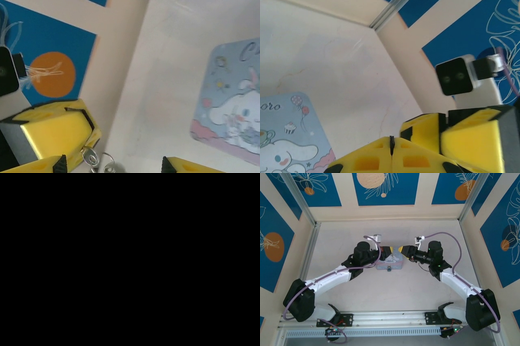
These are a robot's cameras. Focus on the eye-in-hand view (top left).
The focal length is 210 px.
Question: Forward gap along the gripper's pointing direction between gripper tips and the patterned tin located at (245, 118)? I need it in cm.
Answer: 10.9 cm

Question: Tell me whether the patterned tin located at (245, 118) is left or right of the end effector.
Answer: right

